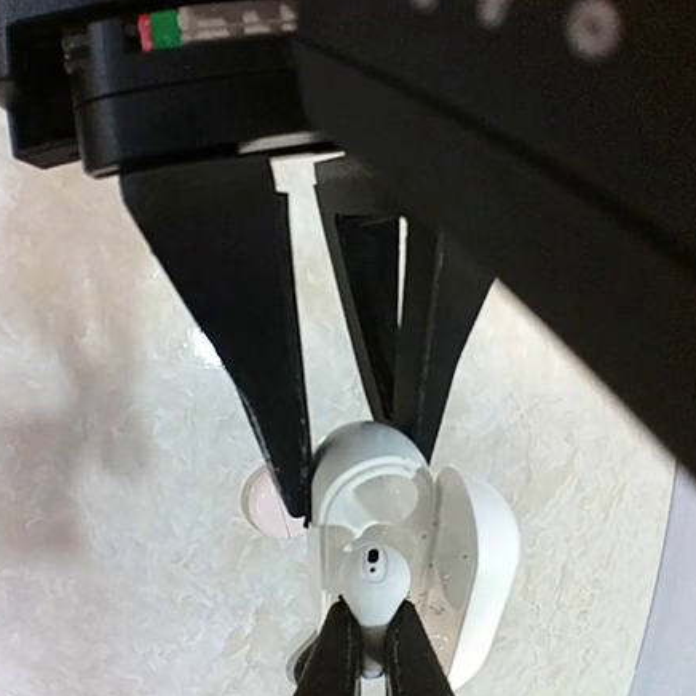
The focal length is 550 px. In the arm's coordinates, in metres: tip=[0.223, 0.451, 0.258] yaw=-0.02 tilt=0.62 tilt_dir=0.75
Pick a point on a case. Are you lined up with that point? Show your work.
Case: at (366, 470)
Going straight down, the gripper lands at: (179, 429)
Offset right in the image ≈ 0.002 m
Offset up in the image ≈ 0.029 m (measured parallel to the ground, though from here the point appears below the landing spot)
Image right, in the arm's axes = (cos(yaw), sin(yaw)) = (cos(-0.02), sin(-0.02)) = (1.000, -0.020)
Image up, in the arm's axes = (-sin(yaw), cos(yaw)) = (0.020, 1.000)
Move = offset right × image right + offset up × image up = 0.002 × (1.000, -0.020) + 0.029 × (0.020, 1.000) = (0.003, 0.029) m
New position = tip + move = (0.223, 0.451) + (0.003, 0.029) = (0.226, 0.480) m
Distance to move = √(0.003² + 0.029²) = 0.029 m
Lined up (within 0.02 m)? 0.029 ≥ 0.02, so no
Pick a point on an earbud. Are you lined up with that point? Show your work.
Earbud: at (374, 577)
Going straight down, the gripper lands at: (179, 429)
Offset right in the image ≈ -0.002 m
Offset up in the image ≈ 0.013 m (measured parallel to the ground, though from here the point appears below the landing spot)
Image right, in the arm's axes = (cos(yaw), sin(yaw)) = (cos(-0.02), sin(-0.02)) = (1.000, -0.020)
Image up, in the arm's axes = (-sin(yaw), cos(yaw)) = (0.020, 1.000)
Move = offset right × image right + offset up × image up = -0.002 × (1.000, -0.020) + 0.013 × (0.020, 1.000) = (-0.002, 0.013) m
New position = tip + move = (0.223, 0.451) + (-0.002, 0.013) = (0.221, 0.464) m
Distance to move = √((-0.002)² + 0.013²) = 0.013 m
Lined up (within 0.02 m)? 0.013 < 0.02, so yes
